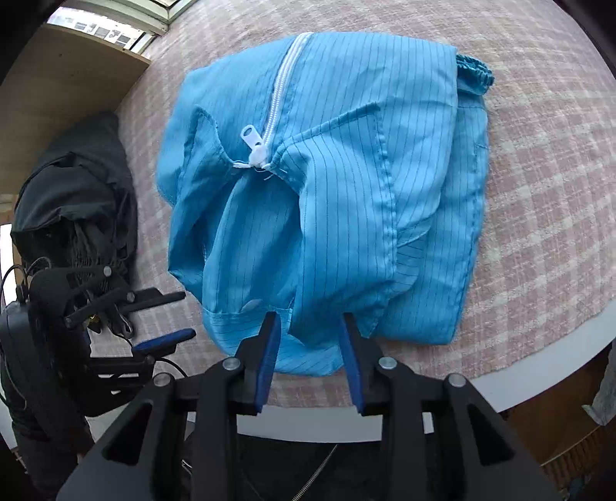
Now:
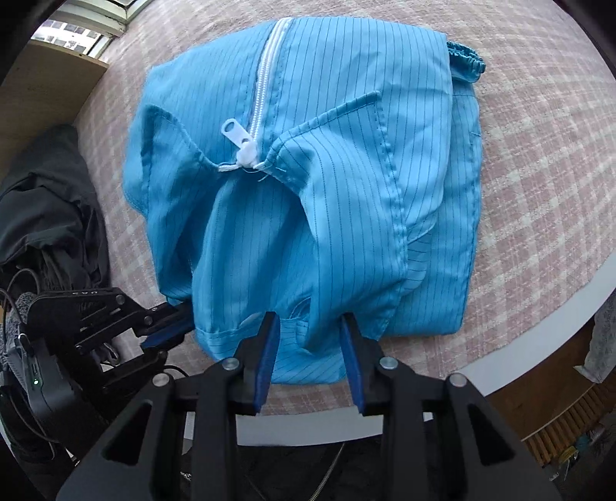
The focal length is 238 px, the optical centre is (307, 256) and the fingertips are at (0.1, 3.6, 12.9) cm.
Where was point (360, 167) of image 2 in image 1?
[354, 172]
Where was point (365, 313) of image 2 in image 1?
[353, 308]
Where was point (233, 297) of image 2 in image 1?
[237, 283]
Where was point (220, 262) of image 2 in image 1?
[229, 250]
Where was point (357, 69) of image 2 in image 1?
[363, 83]
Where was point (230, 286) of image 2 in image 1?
[235, 272]
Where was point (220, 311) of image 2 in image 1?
[225, 294]
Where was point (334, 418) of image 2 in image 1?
[327, 416]
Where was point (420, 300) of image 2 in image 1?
[411, 305]
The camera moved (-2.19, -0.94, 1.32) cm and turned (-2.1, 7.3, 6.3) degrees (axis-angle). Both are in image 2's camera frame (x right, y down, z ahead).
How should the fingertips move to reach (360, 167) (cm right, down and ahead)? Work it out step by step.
Same point in image 1: (354, 172)
Lens distortion: small
Corrected for the turn = (354, 172) rotated by (2.1, -7.3, -6.3) degrees = (314, 160)
Disparity in x = 314 - 360 = -46 px
Pixels from centre = 314 - 307 = 7 px
Depth = (focal length * move right - pixels from centre * move ahead) / disparity = (238 * (-2.19) - 7 * 1.32) / (-46) = (-521.22 - 9.24) / (-46) = -530.46 / (-46) = 11.5 cm
Right of the camera ~ 2.7 cm
Down from the camera ~ -4.6 cm
From the fingertips = (right, down, depth) - fingertips = (2.7, -4.6, 11.5) - (0.1, 3.6, 12.9) = (2.6, -8.2, -1.4) cm
Between the fingers? no
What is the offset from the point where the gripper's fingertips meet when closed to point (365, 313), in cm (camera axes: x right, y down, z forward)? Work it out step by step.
Same point in image 1: (353, 308)
Lens distortion: small
Corrected for the turn = (353, 308) rotated by (2.1, -7.3, -6.3) degrees = (327, 295)
Disparity in x = 327 - 365 = -38 px
Pixels from centre = 327 - 307 = 20 px
Depth = (focal length * move right - pixels from centre * move ahead) / disparity = (238 * (-2.19) - 20 * 1.32) / (-38) = (-521.22 - 26.4) / (-38) = -547.62 / (-38) = 14.4 cm
Right of the camera ~ 3.7 cm
Down from the camera ~ 3.6 cm
From the fingertips = (right, down, depth) - fingertips = (3.7, 3.6, 14.4) - (0.1, 3.6, 12.9) = (3.6, 0.0, 1.5) cm
Between the fingers? maybe
